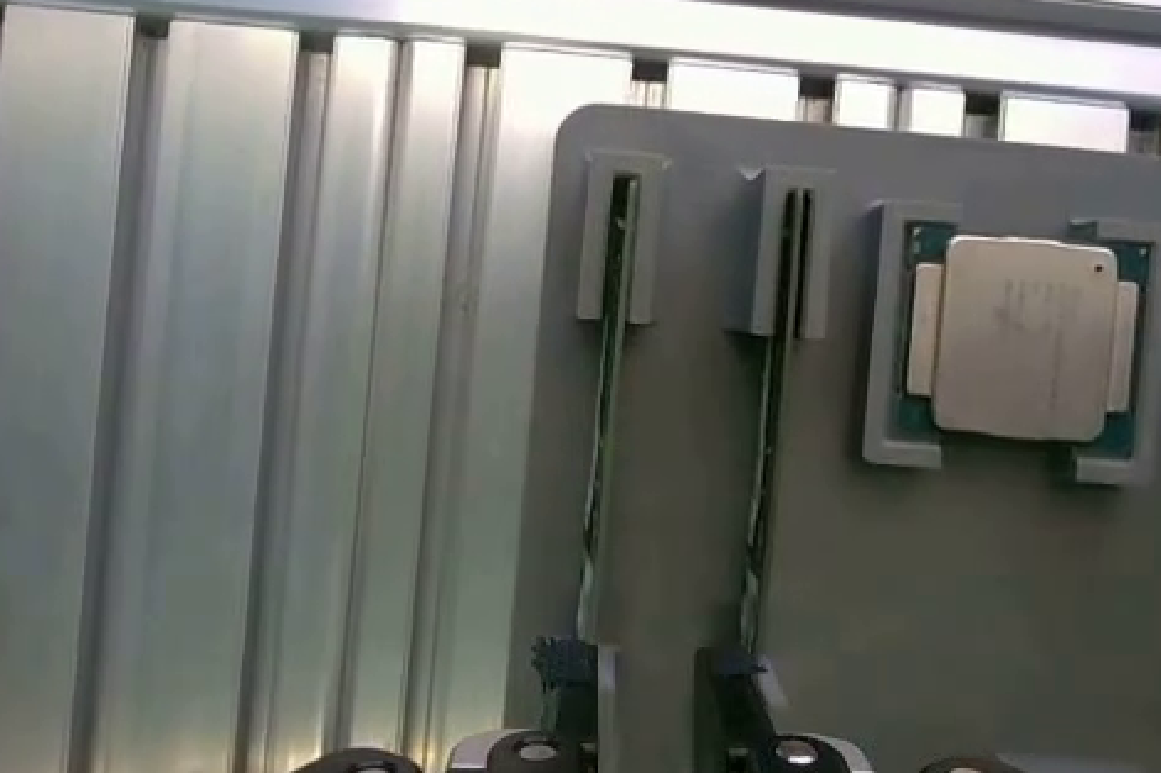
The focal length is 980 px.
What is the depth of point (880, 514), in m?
0.222
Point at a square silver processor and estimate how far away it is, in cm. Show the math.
Pixel: (1021, 322)
Opposite edges: (909, 329), (1128, 347)
Apparent size = sqrt((1128 - 909)^2 + (347 - 329)^2) = 220 px
Actual size: about 4.8 cm
Depth = focal length * actual size / apparent size = 980 * 4.8 / 220 = 21.4 cm
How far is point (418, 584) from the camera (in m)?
0.230
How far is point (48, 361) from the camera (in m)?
0.230
